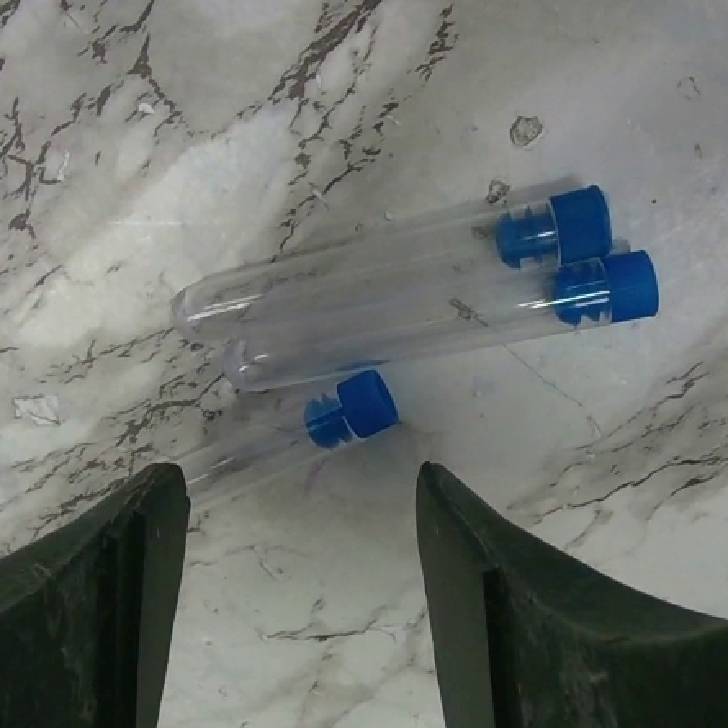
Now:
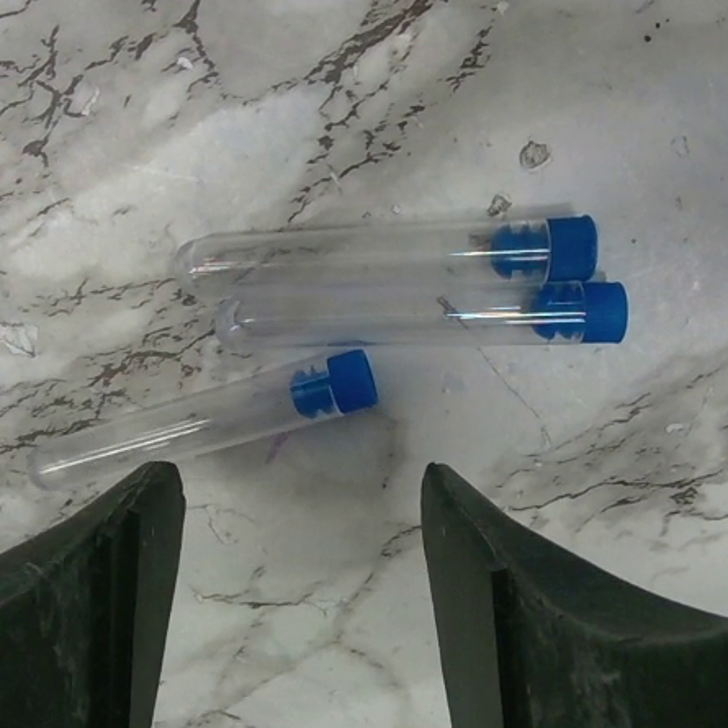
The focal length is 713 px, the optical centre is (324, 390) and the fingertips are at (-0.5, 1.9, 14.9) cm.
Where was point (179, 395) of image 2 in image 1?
[204, 440]
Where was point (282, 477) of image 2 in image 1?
[323, 506]
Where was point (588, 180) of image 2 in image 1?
[590, 146]
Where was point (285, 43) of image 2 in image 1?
[241, 67]
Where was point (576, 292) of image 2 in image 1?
[596, 269]
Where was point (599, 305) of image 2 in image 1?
[624, 280]
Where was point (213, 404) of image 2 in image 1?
[239, 445]
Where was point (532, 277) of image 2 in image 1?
[544, 262]
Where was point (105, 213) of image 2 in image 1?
[98, 273]
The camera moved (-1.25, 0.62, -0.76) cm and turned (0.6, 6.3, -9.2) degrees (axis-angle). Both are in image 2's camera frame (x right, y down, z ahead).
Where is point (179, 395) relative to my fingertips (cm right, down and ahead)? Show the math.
Same point in image 1: (204, 440)
Lens distortion: small
With the camera's turn undone = (204, 440) rotated by (-0.6, -6.3, 9.2) degrees = (114, 422)
Shift in x = 114 - 179 = -65 px
Pixels from centre = 114 - 324 = -210 px
Depth = (focal length × move right - pixels from centre × move ahead) / shift = (713 × (-1.25) - (-210) × (-0.76)) / (-65) = (-891.25 - 159.6) / (-65) = -1050.85 / (-65) = 16.2 cm
Right of the camera = (x - centre x) × depth / focal length = (179 - 324) × 16.2 / 713 = -3.3 cm
Down from the camera = (y - centre y) × depth / focal length = (395 - 390) × 16.2 / 713 = 0.1 cm
Offset = (right, down, depth) - fingertips = (-3.3, 0.1, 16.2) - (-0.5, 1.9, 14.9) = (-2.8, -1.8, 1.3) cm
Is that point where the fingertips would close? no
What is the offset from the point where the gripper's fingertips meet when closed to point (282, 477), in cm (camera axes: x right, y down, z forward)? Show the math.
Same point in image 1: (323, 506)
Lens distortion: small
With the camera's turn undone = (323, 506) rotated by (-0.6, -6.3, 9.2) degrees = (225, 507)
Shift in x = 225 - 282 = -57 px
Pixels from centre = 225 - 324 = -99 px
Depth = (focal length × move right - pixels from centre × move ahead) / shift = (713 × (-1.25) - (-99) × (-0.76)) / (-57) = (-891.25 - 75.24) / (-57) = -966.49 / (-57) = 17.0 cm
Right of the camera = (x - centre x) × depth / focal length = (282 - 324) × 17.0 / 713 = -1.0 cm
Down from the camera = (y - centre y) × depth / focal length = (477 - 390) × 17.0 / 713 = 2.1 cm
Offset = (right, down, depth) - fingertips = (-1.0, 2.1, 17.0) - (-0.5, 1.9, 14.9) = (-0.5, 0.2, 2.1) cm
Is that point where the fingertips would close? maybe
